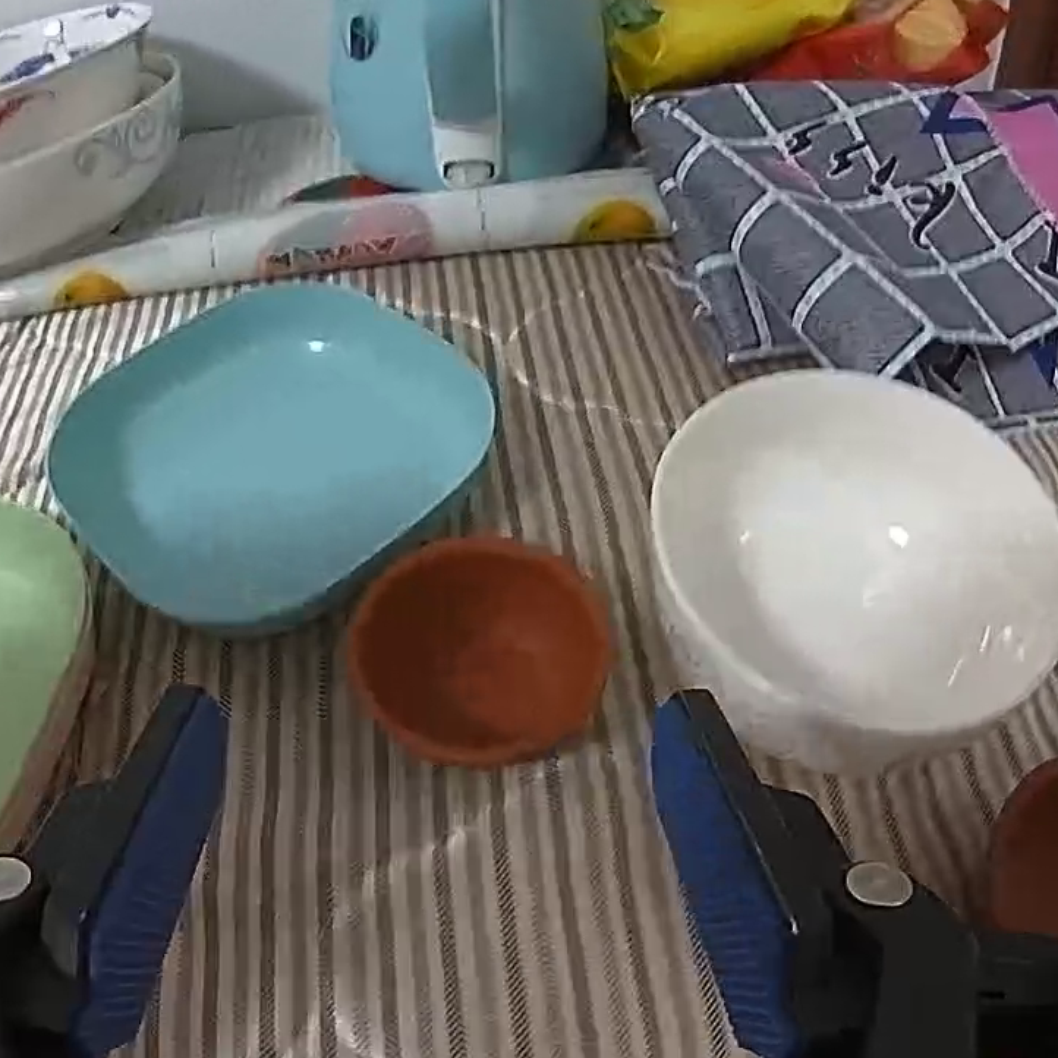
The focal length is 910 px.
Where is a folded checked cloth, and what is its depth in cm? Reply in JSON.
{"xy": [935, 226], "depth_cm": 34.2}
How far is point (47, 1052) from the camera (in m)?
0.060
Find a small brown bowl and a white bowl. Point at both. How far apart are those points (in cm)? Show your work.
Small brown bowl: pixel (481, 651), depth ≈ 26.3 cm
White bowl: pixel (855, 563), depth ≈ 25.5 cm
Gap across the image ≈ 11.7 cm
Depth gap = 26.3 − 25.5 = 0.8 cm
Straight-line distance = √(gap across the image² + depth gap²) = √(11.7² + 0.8²) = 11.7 cm
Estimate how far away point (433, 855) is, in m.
0.226
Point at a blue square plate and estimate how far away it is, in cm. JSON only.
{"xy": [268, 453], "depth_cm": 32.4}
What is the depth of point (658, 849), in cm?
22.4
